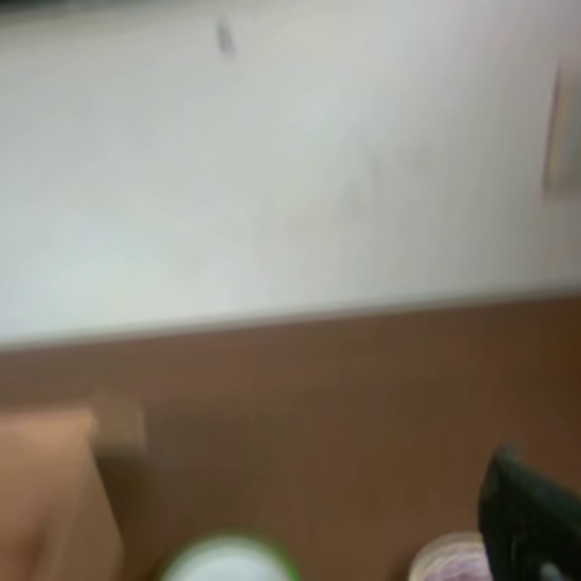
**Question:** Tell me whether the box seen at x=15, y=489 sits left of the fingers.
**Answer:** Yes

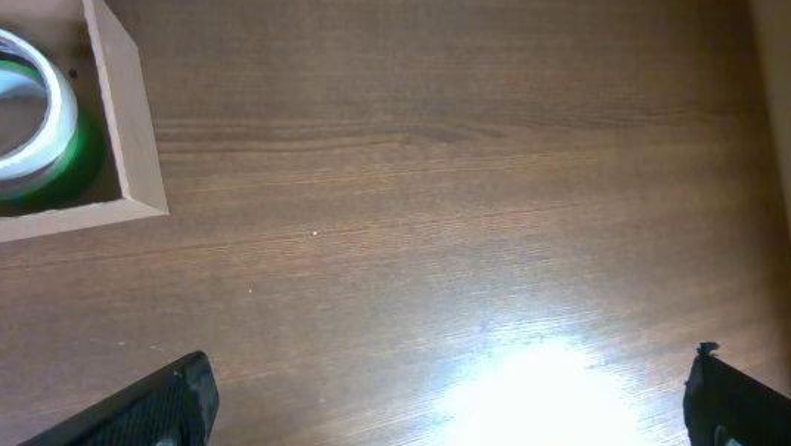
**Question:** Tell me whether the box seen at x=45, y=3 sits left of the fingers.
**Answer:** Yes

